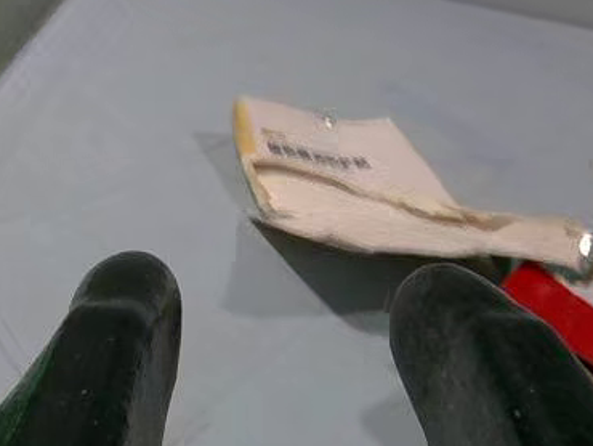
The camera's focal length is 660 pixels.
is the spot at (135, 42) nearer to camera compared to the spot at (50, 105) no
Determine whether the spot at (470, 105) is located at a distance greater than 21 centimeters from the camera. yes
Hey, which is nearer the camera, the spot at (305, 331) or the spot at (584, 395)? spot at (584, 395)
So how far away from us is the spot at (4, 326) in this picture? [cm] 19.8
How far off is the spot at (279, 98) from whoever took this picture? [cm] 39.8
How far are the spot at (584, 395) and the spot at (305, 331) from each other? [cm] 16.4
